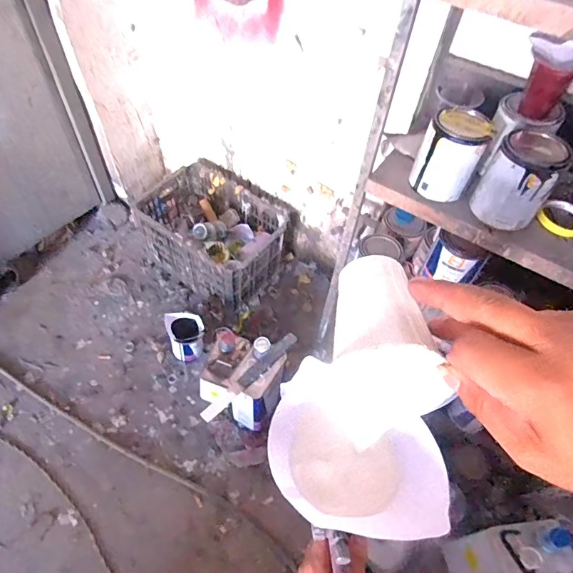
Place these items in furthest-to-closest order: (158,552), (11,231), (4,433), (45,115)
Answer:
1. (11,231)
2. (45,115)
3. (4,433)
4. (158,552)

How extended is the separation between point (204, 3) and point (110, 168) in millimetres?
819

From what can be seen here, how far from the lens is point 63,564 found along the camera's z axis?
109.8cm

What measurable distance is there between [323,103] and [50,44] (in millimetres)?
897

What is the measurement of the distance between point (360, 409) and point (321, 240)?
4.394 ft

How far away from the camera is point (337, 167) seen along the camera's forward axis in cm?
132.7

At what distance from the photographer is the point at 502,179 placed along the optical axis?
0.722 meters

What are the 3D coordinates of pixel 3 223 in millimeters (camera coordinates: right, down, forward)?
(-1080, -240, 1560)

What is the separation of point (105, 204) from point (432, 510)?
191.1cm

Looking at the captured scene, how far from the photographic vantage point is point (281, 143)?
4.681ft

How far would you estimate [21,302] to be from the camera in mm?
1635

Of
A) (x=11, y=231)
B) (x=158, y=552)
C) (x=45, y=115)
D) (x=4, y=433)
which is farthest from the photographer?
(x=11, y=231)

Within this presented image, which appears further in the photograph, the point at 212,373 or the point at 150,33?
the point at 150,33

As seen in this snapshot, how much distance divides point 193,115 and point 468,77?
1.065 m

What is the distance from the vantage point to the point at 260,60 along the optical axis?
4.135 feet

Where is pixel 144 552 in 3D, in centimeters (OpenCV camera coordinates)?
(-39.6, 73.9, 113.6)

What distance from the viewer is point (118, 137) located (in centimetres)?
166.2

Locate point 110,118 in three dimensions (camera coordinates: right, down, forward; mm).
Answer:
(-671, -638, 1582)

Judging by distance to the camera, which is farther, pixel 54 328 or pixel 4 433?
pixel 54 328

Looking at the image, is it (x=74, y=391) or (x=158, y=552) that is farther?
(x=74, y=391)

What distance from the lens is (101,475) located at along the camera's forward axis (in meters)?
1.226

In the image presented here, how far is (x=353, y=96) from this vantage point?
1.118 m

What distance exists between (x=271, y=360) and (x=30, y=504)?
810mm
